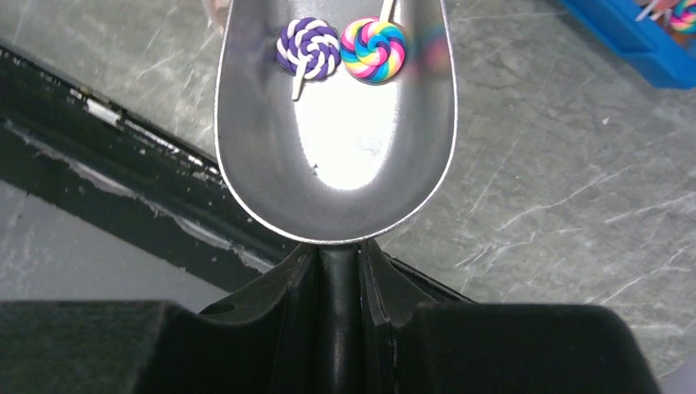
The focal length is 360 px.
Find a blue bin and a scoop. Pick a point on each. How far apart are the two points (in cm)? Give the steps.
Blue bin: at (638, 40), depth ≈ 25.1 cm
Scoop: at (334, 159), depth ≈ 15.9 cm
Gap in the image plane ≈ 23.1 cm
Depth gap = 25.1 - 15.9 = 9.2 cm
Straight-line distance = sqrt(gap in the image plane^2 + depth gap^2) = sqrt(23.1^2 + 9.2^2) = 24.9 cm
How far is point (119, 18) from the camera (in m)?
0.301
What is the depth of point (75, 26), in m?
0.304
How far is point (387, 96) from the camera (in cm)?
15.8
